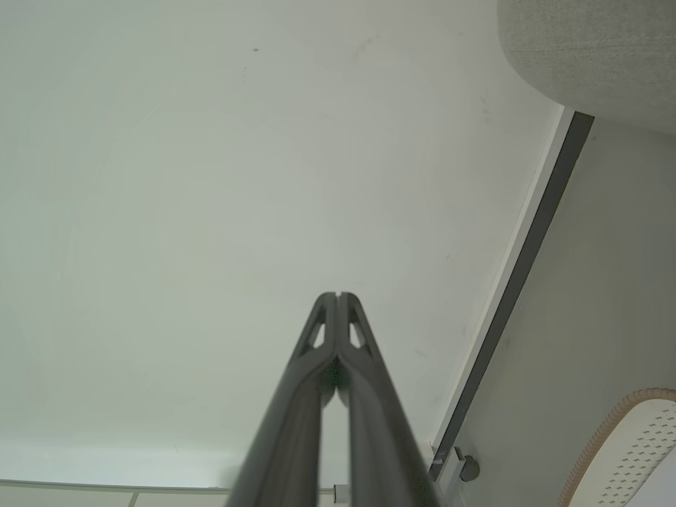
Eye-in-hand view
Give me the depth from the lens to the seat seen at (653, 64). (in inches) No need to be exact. ~8 inches
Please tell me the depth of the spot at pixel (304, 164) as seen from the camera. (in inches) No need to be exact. ~25 inches
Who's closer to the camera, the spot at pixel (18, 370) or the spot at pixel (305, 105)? the spot at pixel (305, 105)
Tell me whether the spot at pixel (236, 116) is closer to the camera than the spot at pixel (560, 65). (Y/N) N
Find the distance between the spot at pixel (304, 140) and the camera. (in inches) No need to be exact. ~24 inches
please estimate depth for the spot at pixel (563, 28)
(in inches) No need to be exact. ~10 inches
